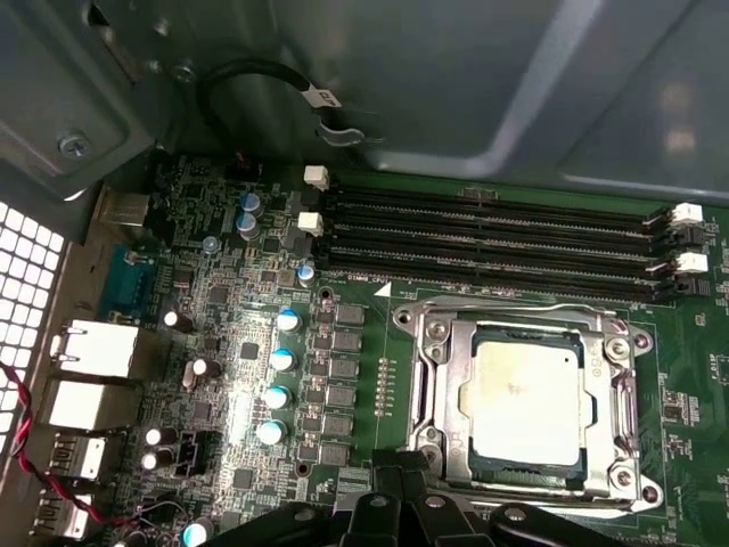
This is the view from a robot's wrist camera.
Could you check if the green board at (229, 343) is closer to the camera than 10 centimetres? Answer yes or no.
no
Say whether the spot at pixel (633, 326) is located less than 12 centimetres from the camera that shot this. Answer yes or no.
no
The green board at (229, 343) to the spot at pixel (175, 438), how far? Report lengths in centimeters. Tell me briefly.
Roughly 3.9 centimetres.
